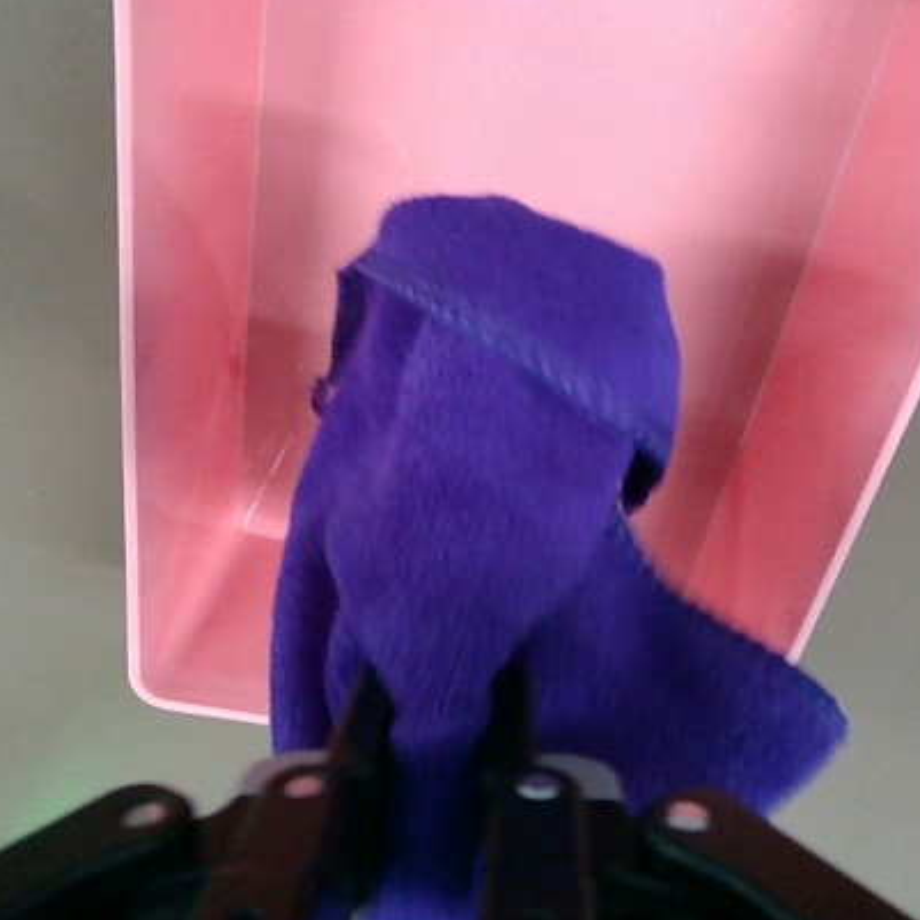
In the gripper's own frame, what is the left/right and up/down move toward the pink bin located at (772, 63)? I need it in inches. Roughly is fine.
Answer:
right by 4 inches; up by 6 inches
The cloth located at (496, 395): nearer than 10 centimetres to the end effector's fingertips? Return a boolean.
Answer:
true
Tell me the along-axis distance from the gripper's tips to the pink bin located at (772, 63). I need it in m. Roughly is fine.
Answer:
0.17 metres
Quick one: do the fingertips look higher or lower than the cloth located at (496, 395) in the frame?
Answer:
lower
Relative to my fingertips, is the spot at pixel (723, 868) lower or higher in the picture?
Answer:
lower
